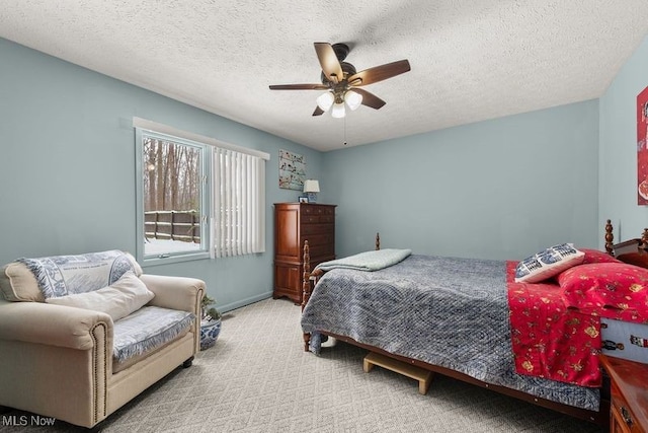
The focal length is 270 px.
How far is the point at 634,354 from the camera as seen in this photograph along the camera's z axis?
4.34 feet

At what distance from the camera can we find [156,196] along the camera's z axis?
9.93ft

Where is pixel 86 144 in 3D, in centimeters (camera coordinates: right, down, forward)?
(-205, -62, 237)

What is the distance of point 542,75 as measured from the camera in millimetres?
2467

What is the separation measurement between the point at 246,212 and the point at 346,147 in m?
2.22

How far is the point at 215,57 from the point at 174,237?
2063mm

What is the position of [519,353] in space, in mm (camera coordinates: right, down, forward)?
(1118, 780, 1568)

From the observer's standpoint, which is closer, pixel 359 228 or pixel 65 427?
pixel 65 427

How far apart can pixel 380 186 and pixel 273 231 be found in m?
1.91

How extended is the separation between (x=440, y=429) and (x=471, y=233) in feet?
9.06

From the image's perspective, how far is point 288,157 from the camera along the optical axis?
179 inches

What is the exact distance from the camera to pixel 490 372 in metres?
1.63

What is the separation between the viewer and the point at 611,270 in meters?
1.48

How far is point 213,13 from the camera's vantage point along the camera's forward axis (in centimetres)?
172

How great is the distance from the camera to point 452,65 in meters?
2.32

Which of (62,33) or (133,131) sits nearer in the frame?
(62,33)

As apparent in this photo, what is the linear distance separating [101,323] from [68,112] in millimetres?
1861

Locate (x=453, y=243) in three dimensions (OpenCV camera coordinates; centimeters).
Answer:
(185, 39, 395)

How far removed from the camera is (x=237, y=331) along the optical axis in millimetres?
2984

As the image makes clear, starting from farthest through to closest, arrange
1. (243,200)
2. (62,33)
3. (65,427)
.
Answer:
(243,200) → (62,33) → (65,427)

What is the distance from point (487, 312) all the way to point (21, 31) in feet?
11.9

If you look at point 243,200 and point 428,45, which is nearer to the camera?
point 428,45

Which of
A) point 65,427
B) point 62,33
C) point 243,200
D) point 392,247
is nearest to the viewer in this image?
point 65,427
